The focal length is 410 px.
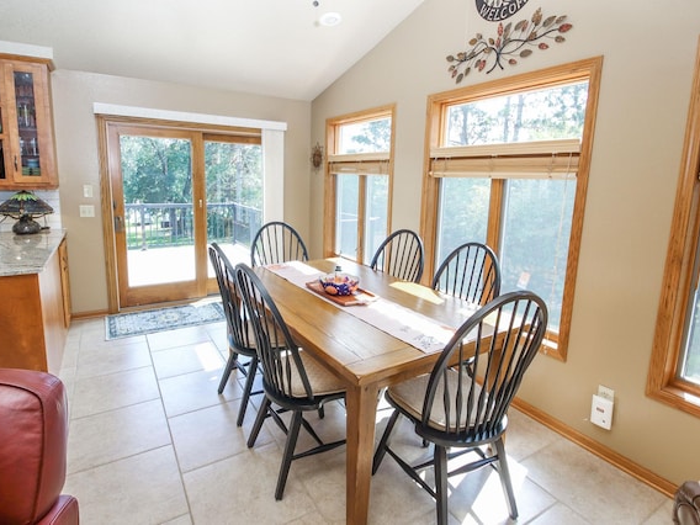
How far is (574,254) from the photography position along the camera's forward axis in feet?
7.57

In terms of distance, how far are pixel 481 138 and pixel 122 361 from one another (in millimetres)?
3078

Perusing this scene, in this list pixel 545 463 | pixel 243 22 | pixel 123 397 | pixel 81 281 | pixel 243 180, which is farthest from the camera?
pixel 243 180

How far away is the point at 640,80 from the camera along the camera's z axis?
198cm

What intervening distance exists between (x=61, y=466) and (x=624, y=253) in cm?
241

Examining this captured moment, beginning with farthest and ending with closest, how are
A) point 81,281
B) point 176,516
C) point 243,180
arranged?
point 243,180
point 81,281
point 176,516

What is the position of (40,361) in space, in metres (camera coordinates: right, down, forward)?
(-1.83, 0.58, 2.37)

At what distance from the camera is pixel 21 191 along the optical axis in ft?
11.0

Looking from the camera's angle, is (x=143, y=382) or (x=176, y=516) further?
(x=143, y=382)

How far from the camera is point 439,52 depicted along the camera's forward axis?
9.89 ft

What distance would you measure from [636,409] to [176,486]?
225cm

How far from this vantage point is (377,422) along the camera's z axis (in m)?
2.43

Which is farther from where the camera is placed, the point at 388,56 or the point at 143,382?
the point at 388,56

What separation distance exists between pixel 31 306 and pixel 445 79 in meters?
3.03

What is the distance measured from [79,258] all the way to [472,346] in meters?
3.66

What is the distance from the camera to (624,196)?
208cm

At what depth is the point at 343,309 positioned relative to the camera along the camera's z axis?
208 cm

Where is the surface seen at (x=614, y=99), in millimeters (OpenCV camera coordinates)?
(1299, -804, 2082)

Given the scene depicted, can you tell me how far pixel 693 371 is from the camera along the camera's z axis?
6.53 ft

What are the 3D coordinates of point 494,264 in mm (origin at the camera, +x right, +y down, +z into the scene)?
(787, 10, 2282)

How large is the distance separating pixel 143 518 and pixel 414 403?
123 cm

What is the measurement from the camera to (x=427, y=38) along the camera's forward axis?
10.2 feet

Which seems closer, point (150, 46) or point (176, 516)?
point (176, 516)
